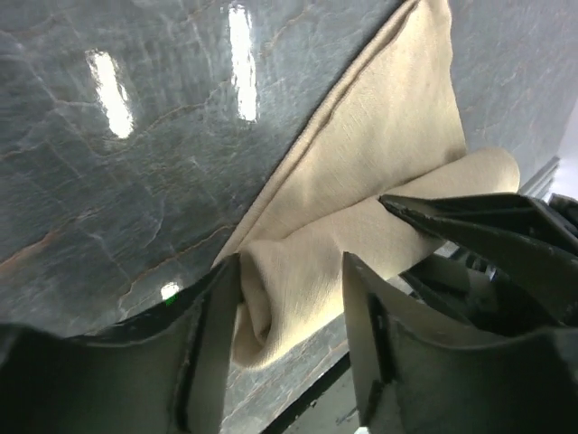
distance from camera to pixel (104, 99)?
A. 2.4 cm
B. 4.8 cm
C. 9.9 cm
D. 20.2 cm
C.

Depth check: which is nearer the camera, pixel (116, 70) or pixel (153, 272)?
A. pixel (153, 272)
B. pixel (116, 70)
B.

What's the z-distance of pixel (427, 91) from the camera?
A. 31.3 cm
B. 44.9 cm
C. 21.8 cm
C.

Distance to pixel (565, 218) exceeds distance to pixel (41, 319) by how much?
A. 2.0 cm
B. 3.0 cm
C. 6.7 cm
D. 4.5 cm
C.

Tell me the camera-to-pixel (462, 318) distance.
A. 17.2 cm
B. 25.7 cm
A.

